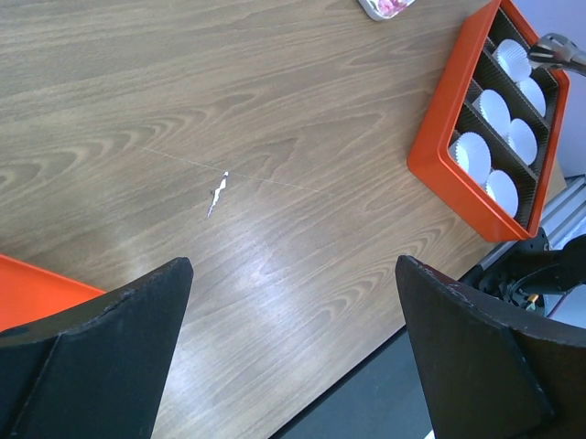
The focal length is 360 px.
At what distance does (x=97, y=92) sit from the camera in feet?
0.979

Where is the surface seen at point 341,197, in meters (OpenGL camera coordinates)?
(0.051, 0.029, -0.406)

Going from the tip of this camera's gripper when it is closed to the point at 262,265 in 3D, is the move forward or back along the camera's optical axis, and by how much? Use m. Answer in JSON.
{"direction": "forward", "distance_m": 0.200}

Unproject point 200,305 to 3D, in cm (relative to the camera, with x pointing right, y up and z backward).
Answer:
(-8.5, -7.4, -31.7)

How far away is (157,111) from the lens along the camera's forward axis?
12.60 inches

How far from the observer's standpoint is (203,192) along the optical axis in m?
0.331

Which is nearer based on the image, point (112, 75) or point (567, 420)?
point (567, 420)

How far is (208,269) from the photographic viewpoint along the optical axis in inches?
12.76

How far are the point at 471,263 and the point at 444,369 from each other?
447 millimetres

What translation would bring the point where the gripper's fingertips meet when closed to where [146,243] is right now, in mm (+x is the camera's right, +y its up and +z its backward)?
(-125, -1, -153)

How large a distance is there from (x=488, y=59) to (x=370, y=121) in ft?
0.730

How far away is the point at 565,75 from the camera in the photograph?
582 mm

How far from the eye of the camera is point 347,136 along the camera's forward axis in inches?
16.61

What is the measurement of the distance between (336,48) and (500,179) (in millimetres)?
292

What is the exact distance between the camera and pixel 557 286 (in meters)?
0.468

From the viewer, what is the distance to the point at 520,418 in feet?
0.231

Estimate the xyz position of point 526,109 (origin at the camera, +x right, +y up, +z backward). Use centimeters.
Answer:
(35.6, 17.4, -54.6)

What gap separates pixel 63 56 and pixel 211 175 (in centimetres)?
15.1

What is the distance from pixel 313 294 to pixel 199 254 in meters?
0.126

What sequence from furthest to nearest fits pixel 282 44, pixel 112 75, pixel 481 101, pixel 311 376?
pixel 481 101 → pixel 282 44 → pixel 311 376 → pixel 112 75

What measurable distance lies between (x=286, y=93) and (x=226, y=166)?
0.366 ft

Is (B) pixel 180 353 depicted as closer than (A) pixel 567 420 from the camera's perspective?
No

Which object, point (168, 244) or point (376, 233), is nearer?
point (168, 244)

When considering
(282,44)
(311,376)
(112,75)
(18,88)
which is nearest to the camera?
(18,88)

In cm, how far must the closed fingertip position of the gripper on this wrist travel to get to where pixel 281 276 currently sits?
21.2

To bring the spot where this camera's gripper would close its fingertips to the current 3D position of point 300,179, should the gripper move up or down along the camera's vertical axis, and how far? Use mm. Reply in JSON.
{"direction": "up", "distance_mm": 63}

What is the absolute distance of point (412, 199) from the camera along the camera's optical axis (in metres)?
0.460
